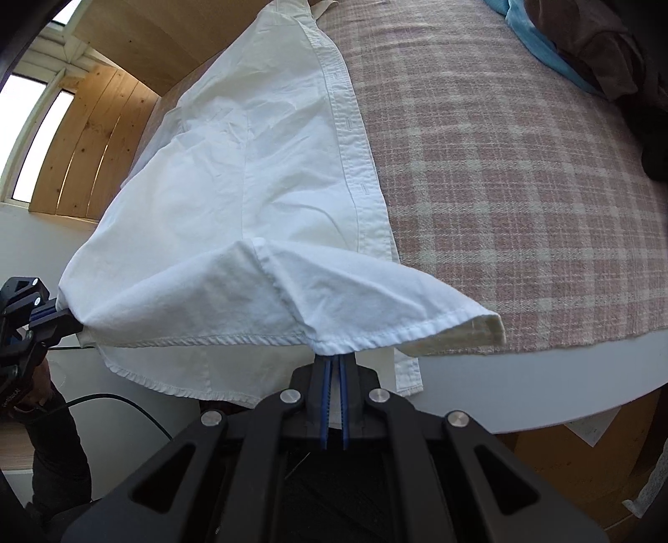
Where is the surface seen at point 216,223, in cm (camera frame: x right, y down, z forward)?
(-11.0, -5.1, 21.4)

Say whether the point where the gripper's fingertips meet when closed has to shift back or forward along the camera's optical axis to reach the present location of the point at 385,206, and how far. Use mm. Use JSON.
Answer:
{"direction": "forward", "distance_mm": 72}

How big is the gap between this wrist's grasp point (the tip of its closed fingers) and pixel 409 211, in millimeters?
129

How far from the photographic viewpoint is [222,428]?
63mm

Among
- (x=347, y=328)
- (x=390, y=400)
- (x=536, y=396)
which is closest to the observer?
(x=390, y=400)

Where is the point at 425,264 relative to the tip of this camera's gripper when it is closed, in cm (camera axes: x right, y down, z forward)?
(6.8, -4.8, 6.3)

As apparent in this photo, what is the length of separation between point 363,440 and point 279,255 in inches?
3.15

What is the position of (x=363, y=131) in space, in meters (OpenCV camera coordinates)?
(0.025, -0.137, 0.212)

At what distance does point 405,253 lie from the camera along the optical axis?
0.197 m

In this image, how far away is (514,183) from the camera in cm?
17.2

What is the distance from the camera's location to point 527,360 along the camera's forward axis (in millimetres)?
158

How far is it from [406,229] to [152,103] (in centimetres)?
66.0

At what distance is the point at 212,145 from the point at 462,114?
10.50 inches

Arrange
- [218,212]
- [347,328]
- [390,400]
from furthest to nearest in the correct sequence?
[218,212] > [347,328] > [390,400]

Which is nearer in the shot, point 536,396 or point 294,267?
point 294,267

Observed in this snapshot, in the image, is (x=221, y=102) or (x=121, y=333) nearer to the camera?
(x=121, y=333)

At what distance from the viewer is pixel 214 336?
11.8 centimetres

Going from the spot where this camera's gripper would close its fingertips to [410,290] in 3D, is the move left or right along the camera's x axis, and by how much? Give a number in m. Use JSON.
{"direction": "right", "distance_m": 0.029}

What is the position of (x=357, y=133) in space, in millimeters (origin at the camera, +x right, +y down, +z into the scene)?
(19, -135, 213)

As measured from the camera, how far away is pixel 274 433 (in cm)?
6.1

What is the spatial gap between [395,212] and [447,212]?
0.043 m

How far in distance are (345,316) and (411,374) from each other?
102mm

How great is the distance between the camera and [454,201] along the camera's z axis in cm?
18.8

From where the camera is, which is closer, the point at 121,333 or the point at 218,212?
the point at 121,333

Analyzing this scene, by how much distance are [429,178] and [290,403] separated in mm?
197

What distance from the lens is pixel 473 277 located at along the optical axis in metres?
0.180

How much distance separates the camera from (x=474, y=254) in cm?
18.1
